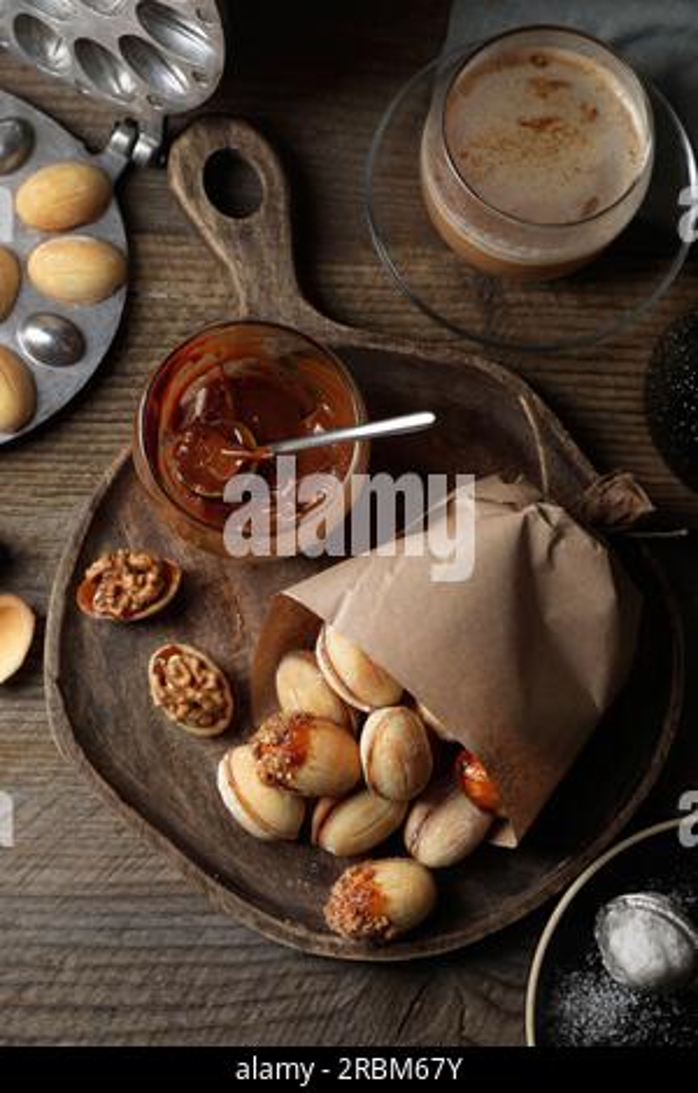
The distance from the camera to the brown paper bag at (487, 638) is 79.2 cm.
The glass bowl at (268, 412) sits 83.0 cm from the camera.
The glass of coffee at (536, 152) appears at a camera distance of 83.3 cm.
